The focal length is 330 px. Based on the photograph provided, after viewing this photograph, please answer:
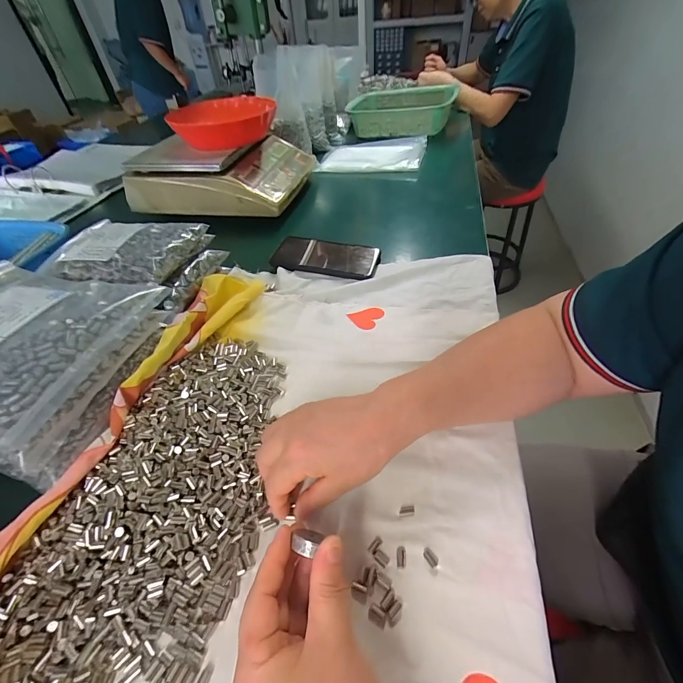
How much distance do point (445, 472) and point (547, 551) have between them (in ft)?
0.738

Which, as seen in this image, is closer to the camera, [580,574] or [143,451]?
[143,451]

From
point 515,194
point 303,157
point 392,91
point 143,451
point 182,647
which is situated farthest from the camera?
point 515,194

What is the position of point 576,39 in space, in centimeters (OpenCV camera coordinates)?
(74.3, -95.4, 105.4)

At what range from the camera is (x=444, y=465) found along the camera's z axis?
28.7 centimetres

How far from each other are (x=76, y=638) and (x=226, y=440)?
0.153 metres

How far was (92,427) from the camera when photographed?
0.308m

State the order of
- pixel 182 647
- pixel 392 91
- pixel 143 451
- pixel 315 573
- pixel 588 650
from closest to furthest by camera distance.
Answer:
pixel 315 573, pixel 182 647, pixel 143 451, pixel 588 650, pixel 392 91

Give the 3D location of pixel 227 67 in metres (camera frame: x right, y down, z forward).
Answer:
(-0.408, -0.986, 1.201)

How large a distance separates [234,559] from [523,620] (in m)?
0.201

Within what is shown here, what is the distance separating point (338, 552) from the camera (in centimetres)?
19.8

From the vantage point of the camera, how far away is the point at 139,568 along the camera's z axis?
0.792 feet

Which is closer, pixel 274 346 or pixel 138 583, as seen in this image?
pixel 138 583

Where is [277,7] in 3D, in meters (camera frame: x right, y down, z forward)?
(-0.239, -1.237, 1.238)

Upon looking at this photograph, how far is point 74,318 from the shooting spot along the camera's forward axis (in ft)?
1.001

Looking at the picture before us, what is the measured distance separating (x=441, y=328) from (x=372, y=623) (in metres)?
0.290

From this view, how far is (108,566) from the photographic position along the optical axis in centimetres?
24.1

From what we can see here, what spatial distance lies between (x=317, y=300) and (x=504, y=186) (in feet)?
3.909

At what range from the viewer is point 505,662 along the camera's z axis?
0.660 feet

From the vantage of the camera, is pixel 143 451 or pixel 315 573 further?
pixel 143 451

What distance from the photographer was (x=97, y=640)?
221 millimetres

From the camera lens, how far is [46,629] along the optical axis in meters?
0.221

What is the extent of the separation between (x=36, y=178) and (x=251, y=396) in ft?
2.829
